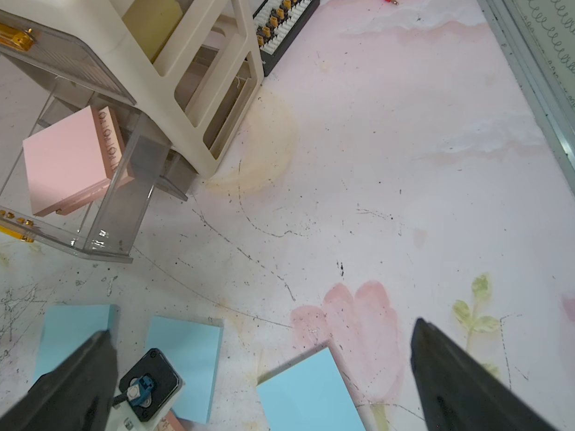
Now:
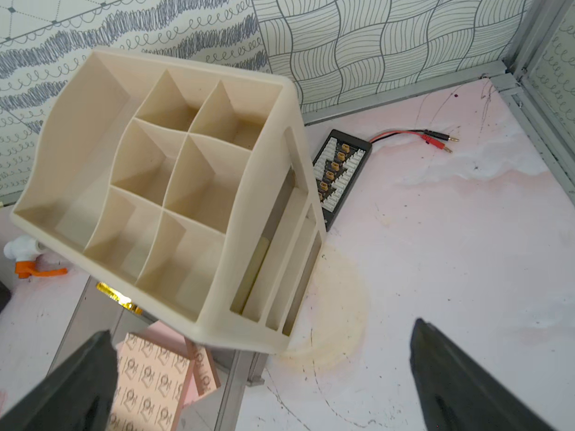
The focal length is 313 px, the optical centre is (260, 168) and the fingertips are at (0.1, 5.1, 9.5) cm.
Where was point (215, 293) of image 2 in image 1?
out of view
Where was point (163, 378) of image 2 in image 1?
[64, 139]
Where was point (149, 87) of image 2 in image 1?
out of view
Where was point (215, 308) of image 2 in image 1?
out of view
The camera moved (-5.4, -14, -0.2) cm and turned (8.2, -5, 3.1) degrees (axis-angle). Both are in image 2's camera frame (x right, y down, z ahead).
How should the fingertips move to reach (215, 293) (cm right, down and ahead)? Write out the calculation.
Match in image 1: out of view, so can't triangulate
Depth ≈ 17.9 cm
Right of the camera ≈ -2.6 cm
Down from the camera ≈ 6.7 cm
From the fingertips = (right, down, depth) - fingertips = (-2.6, 6.7, 17.9) - (0.1, 5.1, 9.5) = (-2.7, 1.6, 8.4) cm
Is that point where the fingertips would close? no
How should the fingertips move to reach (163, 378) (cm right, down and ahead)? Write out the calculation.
Match in image 1: (64, 139)
Lens distortion: small, but non-square pixels can throw off triangulation
Depth ≈ 29.6 cm
Right of the camera ≈ -9.2 cm
Down from the camera ≈ 18.6 cm
From the fingertips = (right, down, depth) - fingertips = (-9.2, 18.6, 29.6) - (0.1, 5.1, 9.5) = (-9.3, 13.5, 20.1) cm
Is that point where the fingertips would close? no
